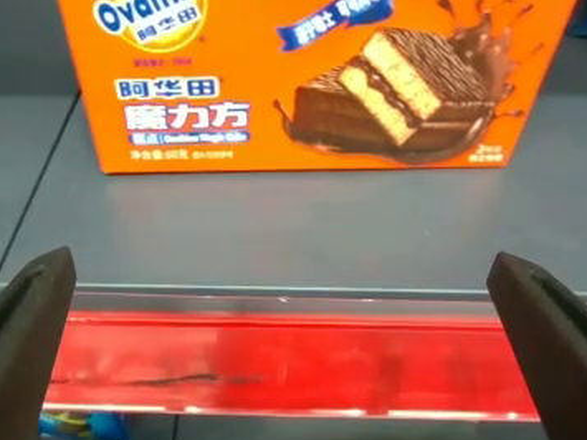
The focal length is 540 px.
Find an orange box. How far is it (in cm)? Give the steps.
Location: (262, 78)
Opposite edges: (80, 80), (541, 80)
Size in the image = 541 - 80 = 461 px
Actual size: about 18.7 cm
Distance from the camera = focal length * actual size / size in the image = 540 * 18.7 / 461 = 21.9 cm
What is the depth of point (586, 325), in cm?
9.8
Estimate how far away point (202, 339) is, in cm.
20.1
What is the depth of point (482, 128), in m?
0.23
